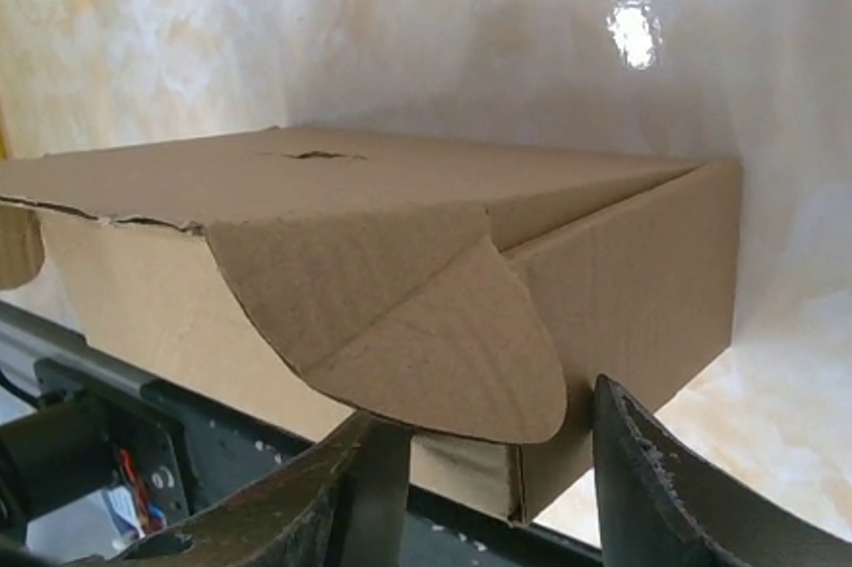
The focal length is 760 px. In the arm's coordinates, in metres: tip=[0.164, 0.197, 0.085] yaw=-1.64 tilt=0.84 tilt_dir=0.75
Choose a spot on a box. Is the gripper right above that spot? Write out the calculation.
Box: at (448, 287)
Where the gripper would land: (503, 395)
Gap right in the picture ≈ 0.005 m, after correcting for the viewing angle (in raw pixels, the point is left of the landing spot)
Gap up in the picture ≈ 0.028 m
Picture right, in the arm's axes = (cos(yaw), sin(yaw)) = (cos(-1.64), sin(-1.64)) = (-0.069, -0.998)
Picture up, in the arm's axes = (-sin(yaw), cos(yaw)) = (0.998, -0.069)
Move = gap right × picture right + gap up × picture up = 0.005 × (-0.069, -0.998) + 0.028 × (0.998, -0.069) = (0.028, -0.007) m
New position = tip + move = (0.164, 0.197) + (0.028, -0.007) = (0.192, 0.190) m
Length of the move = √(0.028² + (-0.007)²) = 0.029 m
Lined up (within 0.02 m)? 0.029 ≥ 0.02, so no
